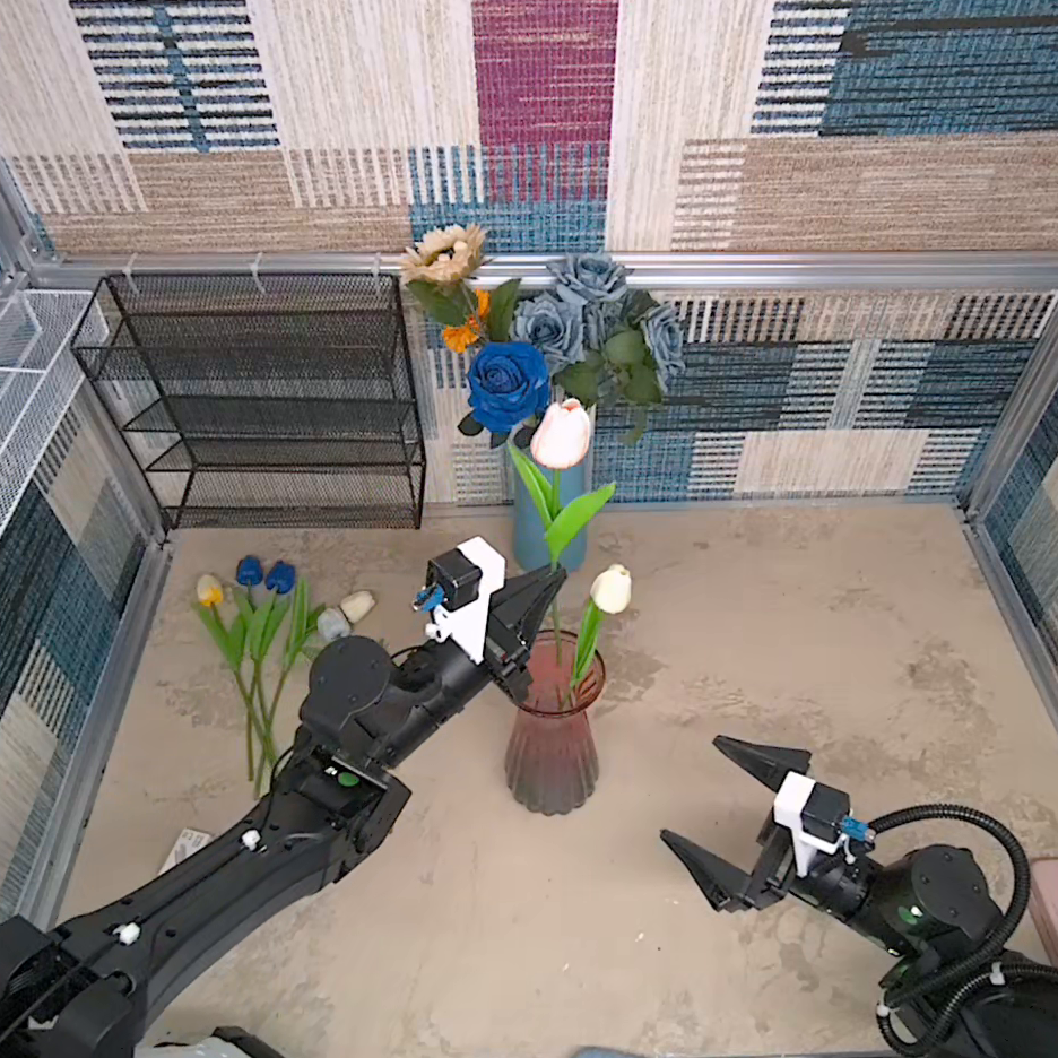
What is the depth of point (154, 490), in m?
1.218
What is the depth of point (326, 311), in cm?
102.3
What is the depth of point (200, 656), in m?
1.076
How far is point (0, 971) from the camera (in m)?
0.426
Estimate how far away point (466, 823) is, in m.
0.936
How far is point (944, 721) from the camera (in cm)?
102.4
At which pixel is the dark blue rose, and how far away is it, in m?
(510, 382), 0.717 m
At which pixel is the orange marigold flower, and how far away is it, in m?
(464, 338), 0.960 m
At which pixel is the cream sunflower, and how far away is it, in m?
(438, 267), 0.868 m
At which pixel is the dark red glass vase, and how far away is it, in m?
(551, 765), 0.999 m
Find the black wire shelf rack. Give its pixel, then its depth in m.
(244, 400), 1.128 m
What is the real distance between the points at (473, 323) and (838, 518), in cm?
61.4
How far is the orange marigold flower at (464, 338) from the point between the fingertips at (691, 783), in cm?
54.6
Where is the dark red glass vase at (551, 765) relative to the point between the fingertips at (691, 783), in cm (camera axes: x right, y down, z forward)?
-11.4, 3.9, 27.1
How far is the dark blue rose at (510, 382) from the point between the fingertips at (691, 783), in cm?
37.1
